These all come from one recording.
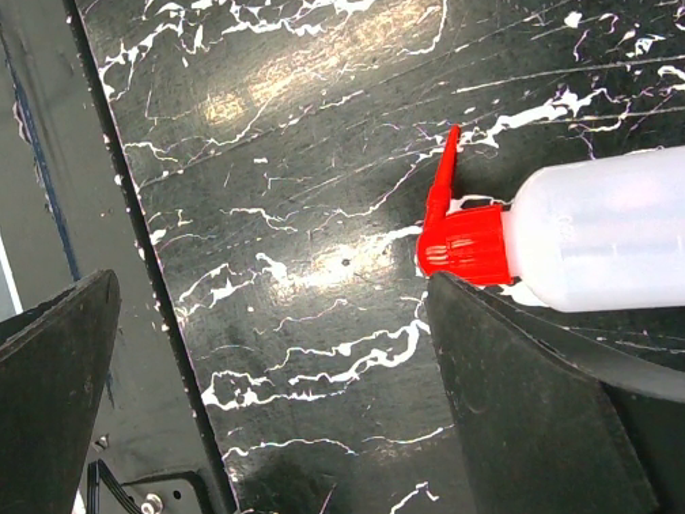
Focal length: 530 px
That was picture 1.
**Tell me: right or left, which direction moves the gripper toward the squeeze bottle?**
right

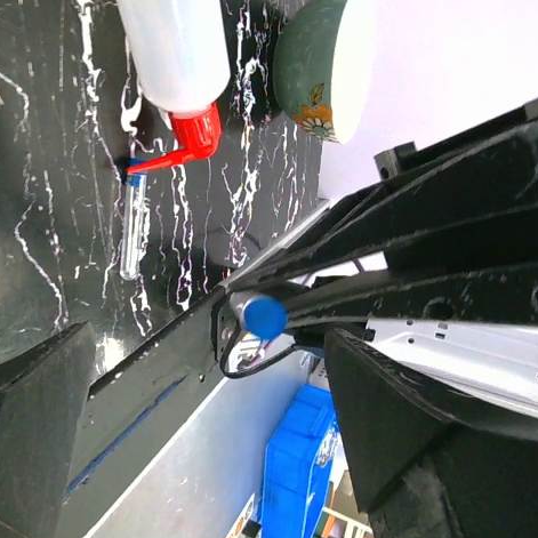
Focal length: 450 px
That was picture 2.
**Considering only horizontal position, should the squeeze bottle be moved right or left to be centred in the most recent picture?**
right

